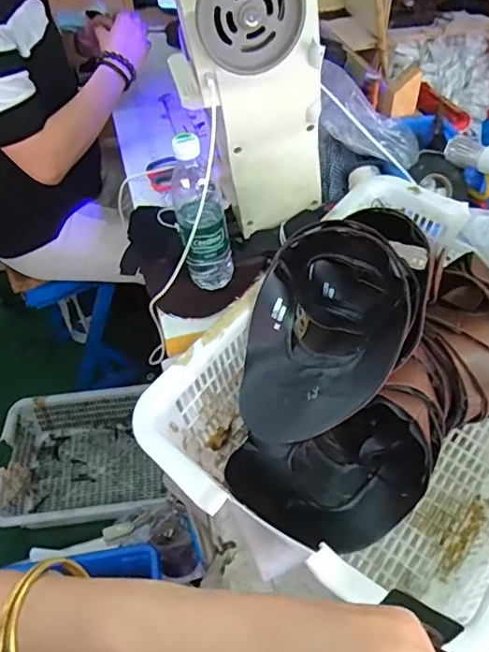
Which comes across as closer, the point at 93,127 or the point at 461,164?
the point at 461,164

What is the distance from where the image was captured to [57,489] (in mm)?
1369

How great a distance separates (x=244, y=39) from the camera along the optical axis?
596 mm

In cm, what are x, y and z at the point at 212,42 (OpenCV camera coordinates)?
(-3.4, -30.6, 58.8)

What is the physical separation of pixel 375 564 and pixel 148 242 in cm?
60.0

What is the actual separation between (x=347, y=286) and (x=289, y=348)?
0.115 metres

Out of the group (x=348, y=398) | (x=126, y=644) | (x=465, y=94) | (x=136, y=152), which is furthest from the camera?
(x=465, y=94)

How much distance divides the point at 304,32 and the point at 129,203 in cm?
48.4

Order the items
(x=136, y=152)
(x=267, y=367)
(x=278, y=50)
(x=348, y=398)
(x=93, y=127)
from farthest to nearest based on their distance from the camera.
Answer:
(x=136, y=152)
(x=93, y=127)
(x=278, y=50)
(x=267, y=367)
(x=348, y=398)

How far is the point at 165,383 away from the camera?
1.708ft

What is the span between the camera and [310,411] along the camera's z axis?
504mm

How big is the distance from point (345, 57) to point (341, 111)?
1.566 ft

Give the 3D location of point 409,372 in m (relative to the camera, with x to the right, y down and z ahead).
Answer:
(0.162, 0.046, 0.532)

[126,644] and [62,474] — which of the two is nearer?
[126,644]

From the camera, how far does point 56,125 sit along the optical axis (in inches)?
36.63

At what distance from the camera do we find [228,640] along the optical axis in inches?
6.26

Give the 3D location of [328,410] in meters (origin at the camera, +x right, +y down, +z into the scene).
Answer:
(0.076, 0.076, 0.493)

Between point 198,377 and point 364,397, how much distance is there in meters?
0.167

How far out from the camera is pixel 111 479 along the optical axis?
1387 millimetres

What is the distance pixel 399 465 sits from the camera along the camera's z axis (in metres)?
0.549

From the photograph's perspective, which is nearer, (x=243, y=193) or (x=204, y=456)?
(x=204, y=456)

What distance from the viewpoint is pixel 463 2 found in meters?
2.256

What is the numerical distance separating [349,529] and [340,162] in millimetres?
567
